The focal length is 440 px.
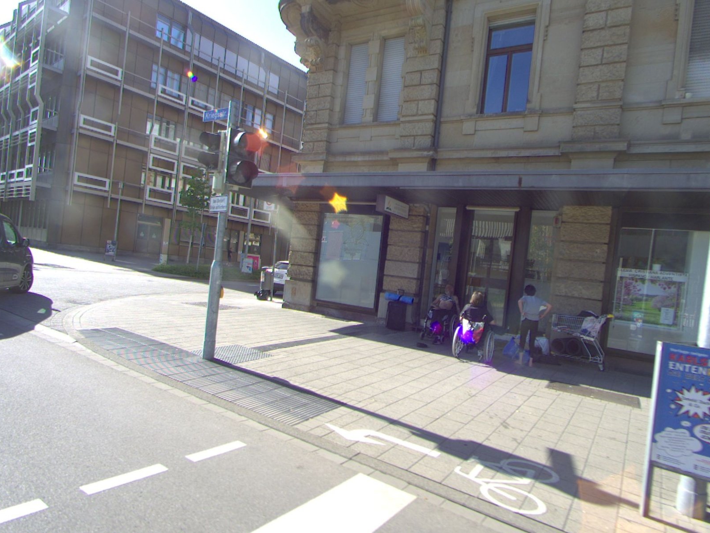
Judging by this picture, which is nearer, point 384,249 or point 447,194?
point 447,194

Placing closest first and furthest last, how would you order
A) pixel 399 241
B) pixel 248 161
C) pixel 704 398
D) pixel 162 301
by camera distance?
pixel 704 398 → pixel 248 161 → pixel 399 241 → pixel 162 301

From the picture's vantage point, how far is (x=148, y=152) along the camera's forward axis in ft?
120

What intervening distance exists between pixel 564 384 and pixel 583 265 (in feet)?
9.98

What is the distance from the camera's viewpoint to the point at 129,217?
3682cm

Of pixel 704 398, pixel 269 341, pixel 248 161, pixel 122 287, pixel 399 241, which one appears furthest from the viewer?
pixel 122 287

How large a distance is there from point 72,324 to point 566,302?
369 inches

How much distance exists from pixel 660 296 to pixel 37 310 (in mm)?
12206

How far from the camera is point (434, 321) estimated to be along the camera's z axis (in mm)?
9229

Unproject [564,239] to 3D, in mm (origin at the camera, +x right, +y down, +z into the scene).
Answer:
(4432, -545, 8989)

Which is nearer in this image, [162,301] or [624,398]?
[624,398]

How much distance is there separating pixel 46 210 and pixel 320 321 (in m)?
32.8

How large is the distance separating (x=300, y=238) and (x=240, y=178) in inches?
258

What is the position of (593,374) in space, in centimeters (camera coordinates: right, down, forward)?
(425, 186, 751)

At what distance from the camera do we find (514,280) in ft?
32.8

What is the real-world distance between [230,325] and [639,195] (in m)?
8.14

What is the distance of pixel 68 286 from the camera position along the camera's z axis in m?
13.4

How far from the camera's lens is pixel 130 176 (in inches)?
1444

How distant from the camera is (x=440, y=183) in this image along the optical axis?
8.73 meters

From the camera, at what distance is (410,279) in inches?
428

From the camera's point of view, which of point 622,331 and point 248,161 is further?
point 622,331

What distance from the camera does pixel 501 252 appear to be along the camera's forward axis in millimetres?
13794

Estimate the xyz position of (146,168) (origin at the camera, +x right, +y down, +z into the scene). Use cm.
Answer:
(-1665, -757, 3652)
